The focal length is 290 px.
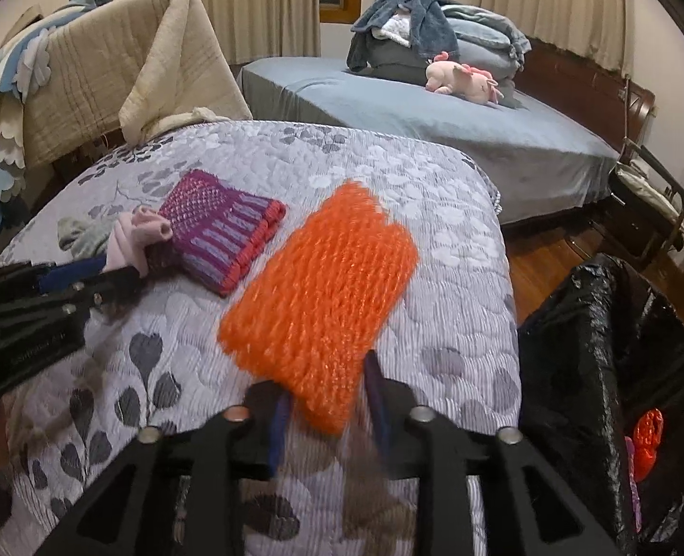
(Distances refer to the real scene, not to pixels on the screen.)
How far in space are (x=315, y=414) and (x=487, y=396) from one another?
90 millimetres

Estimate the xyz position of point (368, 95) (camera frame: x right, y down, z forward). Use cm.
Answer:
(7.9, -51.1, 69.9)

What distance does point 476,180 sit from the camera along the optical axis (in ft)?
0.94

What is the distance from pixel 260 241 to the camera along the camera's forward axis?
189 millimetres

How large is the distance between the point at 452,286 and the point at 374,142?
238mm

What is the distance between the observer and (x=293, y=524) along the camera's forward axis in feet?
0.29

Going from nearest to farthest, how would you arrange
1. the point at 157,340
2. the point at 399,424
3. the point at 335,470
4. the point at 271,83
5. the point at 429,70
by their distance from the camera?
the point at 399,424, the point at 335,470, the point at 157,340, the point at 429,70, the point at 271,83

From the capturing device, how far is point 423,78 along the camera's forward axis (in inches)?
40.84

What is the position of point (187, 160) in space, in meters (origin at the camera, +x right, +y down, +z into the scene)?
(-0.187, -0.145, 0.300)

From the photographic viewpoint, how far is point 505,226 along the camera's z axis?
2.956ft

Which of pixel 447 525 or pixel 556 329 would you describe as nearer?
pixel 447 525

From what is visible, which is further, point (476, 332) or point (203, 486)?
point (476, 332)

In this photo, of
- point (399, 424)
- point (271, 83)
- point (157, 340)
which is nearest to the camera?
point (399, 424)

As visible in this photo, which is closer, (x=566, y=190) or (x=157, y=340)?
(x=157, y=340)

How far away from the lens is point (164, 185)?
0.26 meters

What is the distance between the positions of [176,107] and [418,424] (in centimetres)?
60.6

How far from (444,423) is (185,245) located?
167mm

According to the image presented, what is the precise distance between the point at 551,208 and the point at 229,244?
1.26 m

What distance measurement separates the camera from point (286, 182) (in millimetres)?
264

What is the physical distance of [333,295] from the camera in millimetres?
135

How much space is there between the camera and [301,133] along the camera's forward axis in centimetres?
34.4

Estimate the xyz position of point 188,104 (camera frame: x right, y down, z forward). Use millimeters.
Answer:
(-291, -338, 432)

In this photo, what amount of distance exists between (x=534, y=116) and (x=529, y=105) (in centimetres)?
40.7
